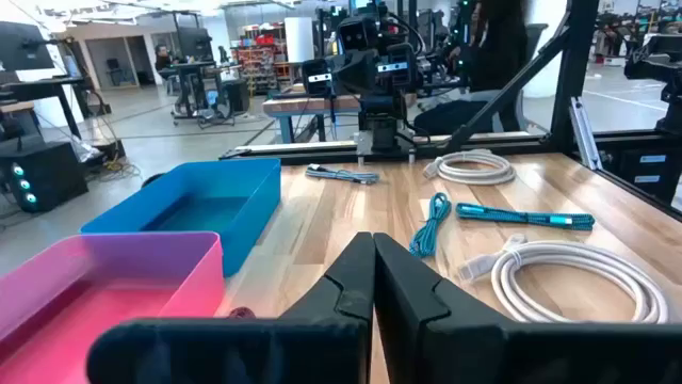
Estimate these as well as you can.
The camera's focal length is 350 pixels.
Q1. Please say distance from gripper finger tip until the shallow pink plastic bin at x=104, y=278.
A1. Close to 0.410 metres.

